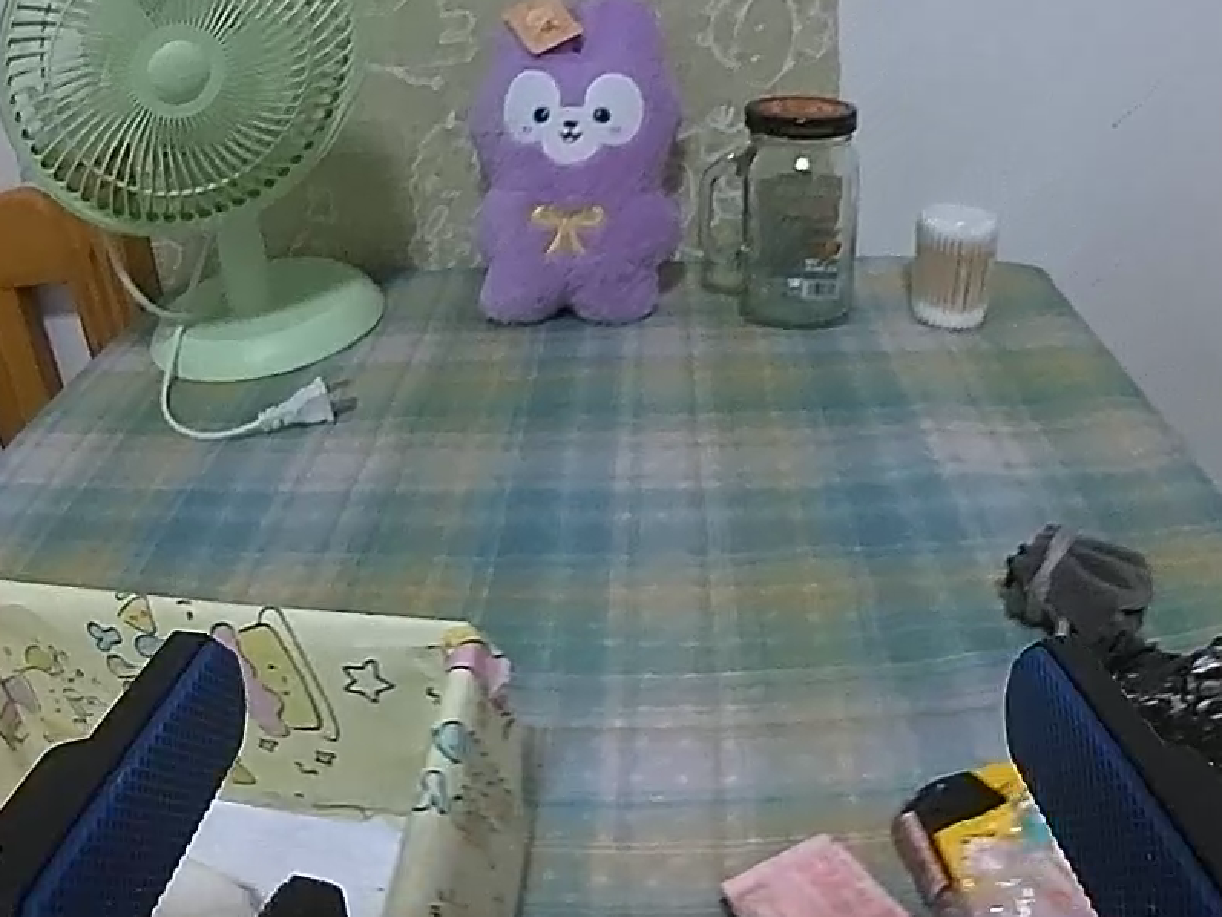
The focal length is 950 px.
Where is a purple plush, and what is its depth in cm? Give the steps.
Pixel: (574, 126)
Edge pixels: (479, 157), (667, 157)
Apparent size = 667 - 479 = 188 px
Real size ≈ 12.5 cm
Depth = focal length * real size / apparent size = 950 * 12.5 / 188 = 63.2 cm
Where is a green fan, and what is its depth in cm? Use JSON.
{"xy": [174, 65], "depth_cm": 44.2}
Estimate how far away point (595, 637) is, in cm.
37.2
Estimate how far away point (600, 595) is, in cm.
39.4
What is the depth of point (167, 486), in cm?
47.4
